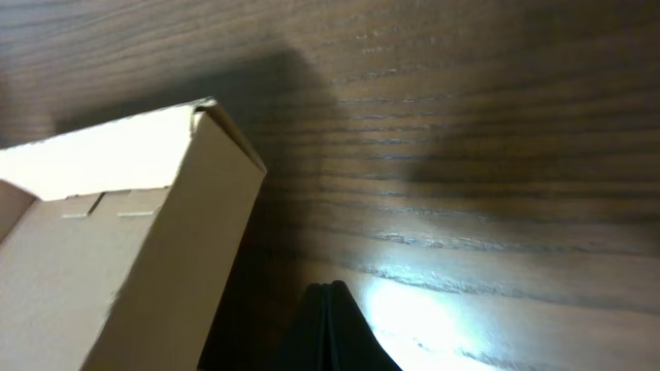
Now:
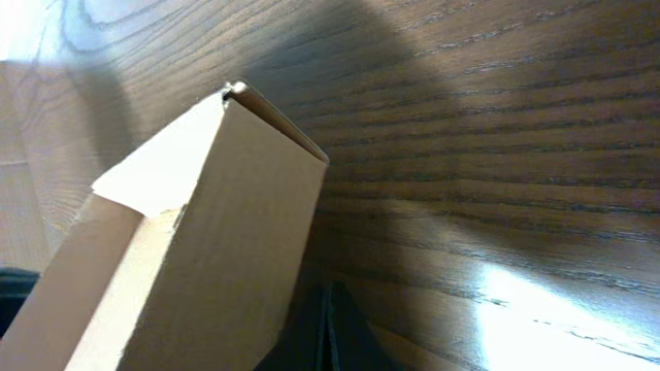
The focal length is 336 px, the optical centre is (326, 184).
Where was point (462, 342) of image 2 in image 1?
hidden
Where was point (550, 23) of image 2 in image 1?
[373, 80]
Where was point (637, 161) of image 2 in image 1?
[413, 166]
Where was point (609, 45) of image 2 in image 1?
[401, 99]
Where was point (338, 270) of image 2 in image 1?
hidden
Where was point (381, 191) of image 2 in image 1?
[267, 184]
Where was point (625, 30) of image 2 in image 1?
[407, 91]
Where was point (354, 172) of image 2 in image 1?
hidden
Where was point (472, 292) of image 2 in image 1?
[327, 257]
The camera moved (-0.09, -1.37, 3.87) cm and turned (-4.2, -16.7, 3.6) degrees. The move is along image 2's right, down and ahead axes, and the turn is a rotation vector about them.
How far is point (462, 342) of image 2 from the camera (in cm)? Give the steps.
Match in image 1: hidden, so can't triangulate
Estimated depth: about 10.9 cm
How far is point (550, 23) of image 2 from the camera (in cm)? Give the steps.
Match in image 1: (373, 80)
Lens distortion: small
Without the rotation = (373, 80) rotated by (4.2, 16.7, -3.6) degrees = (475, 35)
Disparity in x = 475 - 550 = -75 px
Pixels from centre = 475 - 326 = 149 px
Depth = (focal length * move right - pixels from centre * move ahead) / disparity = (336 * (-0.09) - 149 * 3.87) / (-75) = (-30.24 - 576.63) / (-75) = -606.87 / (-75) = 8.1 cm
